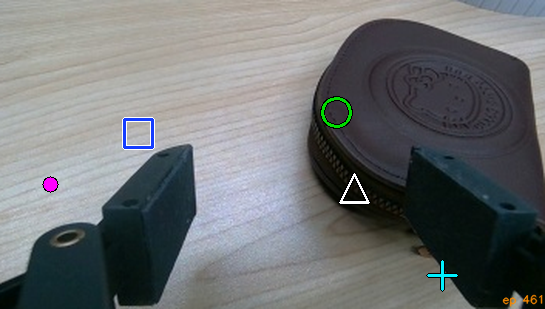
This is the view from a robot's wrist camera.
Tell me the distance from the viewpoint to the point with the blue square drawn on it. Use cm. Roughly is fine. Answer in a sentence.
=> Along the camera's viewing axis, the point with the blue square drawn on it is 15 cm out.
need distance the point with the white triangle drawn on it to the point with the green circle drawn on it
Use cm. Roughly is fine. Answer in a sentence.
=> As the crow flies, the point with the white triangle drawn on it to the point with the green circle drawn on it is 3 cm.
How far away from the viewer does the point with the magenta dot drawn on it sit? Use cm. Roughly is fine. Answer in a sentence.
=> The image puts the point with the magenta dot drawn on it at a depth of 13 cm.
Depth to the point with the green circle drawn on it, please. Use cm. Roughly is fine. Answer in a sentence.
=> The distance from the camera to the point with the green circle drawn on it is 13 cm.
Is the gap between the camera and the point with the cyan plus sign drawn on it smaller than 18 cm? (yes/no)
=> yes
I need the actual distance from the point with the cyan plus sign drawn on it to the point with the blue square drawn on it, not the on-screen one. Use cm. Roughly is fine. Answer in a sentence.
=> The direct distance between the point with the cyan plus sign drawn on it and the point with the blue square drawn on it works out to 14 cm.
